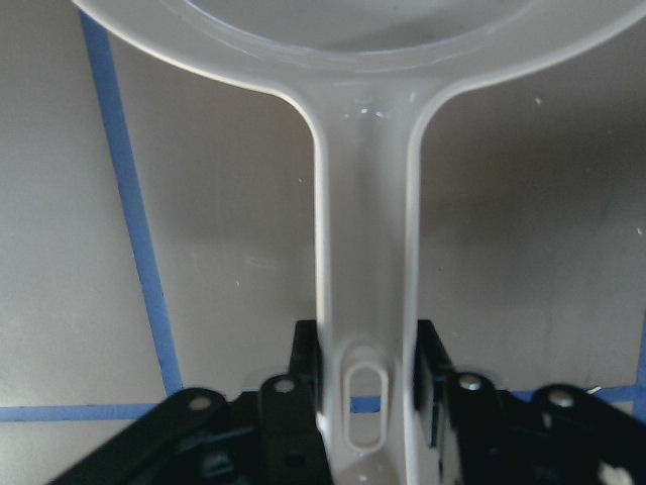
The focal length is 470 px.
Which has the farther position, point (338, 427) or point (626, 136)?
point (626, 136)

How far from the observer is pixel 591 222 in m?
0.21

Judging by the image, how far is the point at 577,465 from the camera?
3.94 inches

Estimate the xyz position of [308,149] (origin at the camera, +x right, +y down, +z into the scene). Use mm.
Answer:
(-10, -39, 201)

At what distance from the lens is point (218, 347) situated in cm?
23.4

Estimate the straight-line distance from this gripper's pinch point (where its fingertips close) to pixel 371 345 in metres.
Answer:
0.004

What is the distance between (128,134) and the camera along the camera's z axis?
0.20 metres

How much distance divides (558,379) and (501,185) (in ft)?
0.34

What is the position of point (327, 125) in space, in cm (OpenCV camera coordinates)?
(-0.1, -3.7, 15.3)

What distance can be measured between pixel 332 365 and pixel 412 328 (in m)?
0.03

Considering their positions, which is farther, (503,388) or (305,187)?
(503,388)

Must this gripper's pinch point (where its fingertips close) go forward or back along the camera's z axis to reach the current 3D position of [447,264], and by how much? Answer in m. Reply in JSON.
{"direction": "forward", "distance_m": 0.056}

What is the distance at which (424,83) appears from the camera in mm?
150

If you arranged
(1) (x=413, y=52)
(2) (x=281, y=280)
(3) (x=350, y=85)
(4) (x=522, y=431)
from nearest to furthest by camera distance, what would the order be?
(4) (x=522, y=431) < (3) (x=350, y=85) < (1) (x=413, y=52) < (2) (x=281, y=280)

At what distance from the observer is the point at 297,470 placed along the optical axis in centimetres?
7.5

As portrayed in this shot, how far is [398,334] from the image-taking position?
15.8 centimetres

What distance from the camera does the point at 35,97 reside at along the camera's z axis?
19.8cm

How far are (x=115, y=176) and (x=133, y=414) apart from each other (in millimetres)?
128

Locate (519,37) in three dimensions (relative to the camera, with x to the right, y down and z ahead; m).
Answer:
(0.068, -0.073, 0.170)

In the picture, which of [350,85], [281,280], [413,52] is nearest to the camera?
[350,85]

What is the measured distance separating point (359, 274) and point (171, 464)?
0.277 feet

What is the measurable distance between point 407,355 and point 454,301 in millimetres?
73

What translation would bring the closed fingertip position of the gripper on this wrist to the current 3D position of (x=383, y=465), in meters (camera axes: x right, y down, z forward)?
(0.006, 0.039, 0.004)

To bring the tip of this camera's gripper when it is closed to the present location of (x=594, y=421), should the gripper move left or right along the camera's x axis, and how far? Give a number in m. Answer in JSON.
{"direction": "right", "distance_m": 0.042}

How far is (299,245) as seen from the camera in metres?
0.21

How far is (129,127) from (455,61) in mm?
136

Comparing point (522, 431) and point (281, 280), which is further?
point (281, 280)
